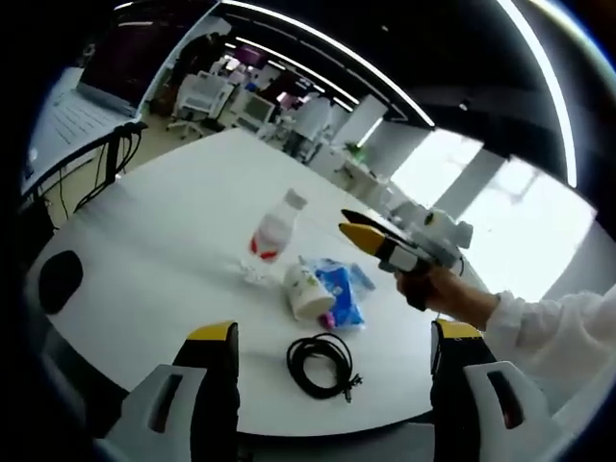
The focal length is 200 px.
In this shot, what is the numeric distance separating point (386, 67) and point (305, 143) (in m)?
2.59

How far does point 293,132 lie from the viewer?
2624mm

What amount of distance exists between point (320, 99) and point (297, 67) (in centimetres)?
363.8

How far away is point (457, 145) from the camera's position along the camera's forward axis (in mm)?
3102

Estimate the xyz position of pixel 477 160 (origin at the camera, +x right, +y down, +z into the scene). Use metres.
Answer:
(2.525, -1.304, 2.582)

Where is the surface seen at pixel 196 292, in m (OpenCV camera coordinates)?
(-0.190, 0.079, 0.244)

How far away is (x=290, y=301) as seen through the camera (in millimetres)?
330

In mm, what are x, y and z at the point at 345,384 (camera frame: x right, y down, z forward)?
(27, 232, 262)

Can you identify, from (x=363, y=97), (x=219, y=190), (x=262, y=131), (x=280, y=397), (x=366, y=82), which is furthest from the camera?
(x=363, y=97)

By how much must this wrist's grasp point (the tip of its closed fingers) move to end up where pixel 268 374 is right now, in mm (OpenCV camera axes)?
(-78, 134, 97)

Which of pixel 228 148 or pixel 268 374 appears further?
pixel 228 148

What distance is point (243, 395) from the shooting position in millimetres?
178

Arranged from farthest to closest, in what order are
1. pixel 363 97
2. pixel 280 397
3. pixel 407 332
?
pixel 363 97, pixel 407 332, pixel 280 397

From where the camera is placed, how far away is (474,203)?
2454 millimetres

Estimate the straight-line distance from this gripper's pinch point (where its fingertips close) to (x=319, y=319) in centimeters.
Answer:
25.6

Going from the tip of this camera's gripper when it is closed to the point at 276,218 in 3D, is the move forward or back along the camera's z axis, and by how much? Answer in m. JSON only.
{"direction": "forward", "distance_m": 0.146}

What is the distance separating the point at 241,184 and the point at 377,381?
0.60 meters

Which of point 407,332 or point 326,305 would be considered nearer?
point 326,305

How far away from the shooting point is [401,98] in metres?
4.01

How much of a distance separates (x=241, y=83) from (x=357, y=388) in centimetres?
367.5

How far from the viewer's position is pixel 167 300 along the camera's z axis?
0.20 m

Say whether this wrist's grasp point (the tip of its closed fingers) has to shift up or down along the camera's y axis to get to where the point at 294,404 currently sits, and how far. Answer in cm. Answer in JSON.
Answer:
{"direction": "down", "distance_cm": 17.4}

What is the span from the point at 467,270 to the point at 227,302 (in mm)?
2761

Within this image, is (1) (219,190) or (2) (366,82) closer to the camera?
(1) (219,190)

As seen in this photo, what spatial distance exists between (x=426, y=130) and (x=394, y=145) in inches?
44.28

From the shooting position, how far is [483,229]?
2192mm

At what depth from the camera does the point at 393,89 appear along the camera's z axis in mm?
3877
